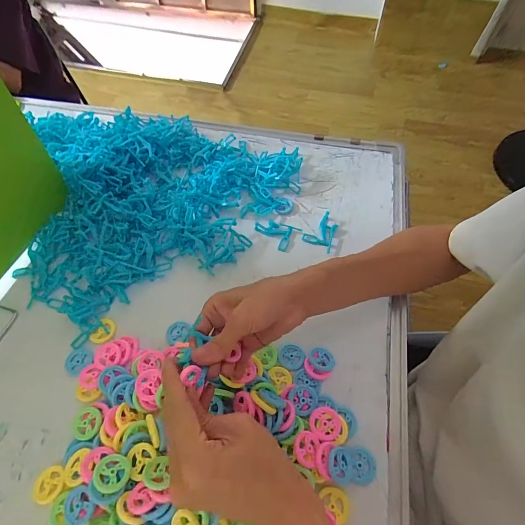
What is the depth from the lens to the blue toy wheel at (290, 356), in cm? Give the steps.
Edges: (291, 344), (291, 371)
Actual size parallel to the image plane ≈ 3.0 cm
Apparent size = 371 − 344 = 27 px
Focal length ≈ 330 px
Depth = focal length × actual size / apparent size = 330 × 3.0 / 27 = 36.7 cm
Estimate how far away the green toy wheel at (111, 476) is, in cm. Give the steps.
Edges: (111, 454), (111, 494)
Actual size parallel to the image plane ≈ 3.5 cm
Apparent size = 494 − 454 = 40 px
Depth = focal length × actual size / apparent size = 330 × 3.5 / 40 = 28.9 cm
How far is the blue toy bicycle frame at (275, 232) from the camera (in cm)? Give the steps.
Edges: (255, 222), (288, 247)
Actual size parallel to the image plane ≈ 5.7 cm
Apparent size = √((288 − 255)² + (247 − 222)²) = 41 px
Depth = focal length × actual size / apparent size = 330 × 5.7 / 41 = 45.9 cm
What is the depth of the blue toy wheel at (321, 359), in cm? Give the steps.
Edges: (308, 359), (334, 360)
Actual size parallel to the image plane ≈ 2.8 cm
Apparent size = √((334 − 308)² + (360 − 359)²) = 26 px
Depth = focal length × actual size / apparent size = 330 × 2.8 / 26 = 35.5 cm
